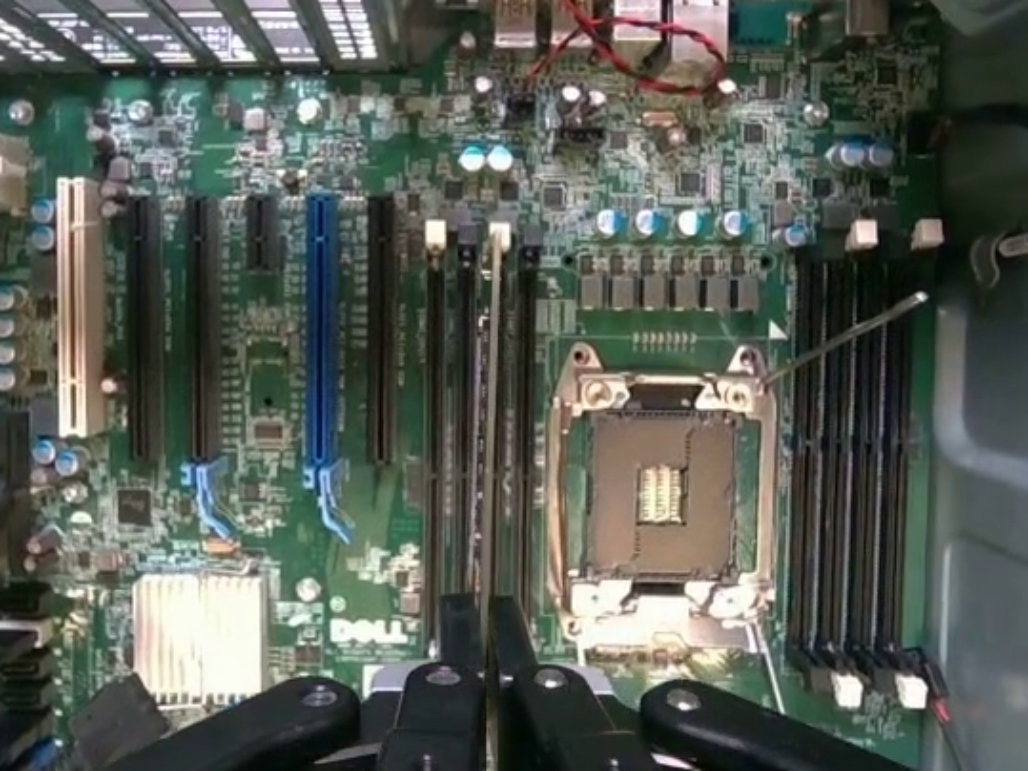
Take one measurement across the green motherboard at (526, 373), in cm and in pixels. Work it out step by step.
True size ≈ 31.3 cm
Edges: (21, 361), (929, 383)
Size in the image = √((929 - 21)² + (383 - 361)²) = 908 px
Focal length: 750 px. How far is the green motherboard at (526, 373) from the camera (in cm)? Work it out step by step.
Depth = focal length × true size / size in the image = 750 × 31.3 / 908 = 25.9 cm
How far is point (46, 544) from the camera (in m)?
0.256
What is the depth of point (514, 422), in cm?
25.6
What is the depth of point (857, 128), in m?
0.252
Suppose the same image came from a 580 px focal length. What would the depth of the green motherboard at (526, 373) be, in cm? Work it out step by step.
Depth = focal length × true size / size in the image = 580 × 31.3 / 908 = 20.0 cm
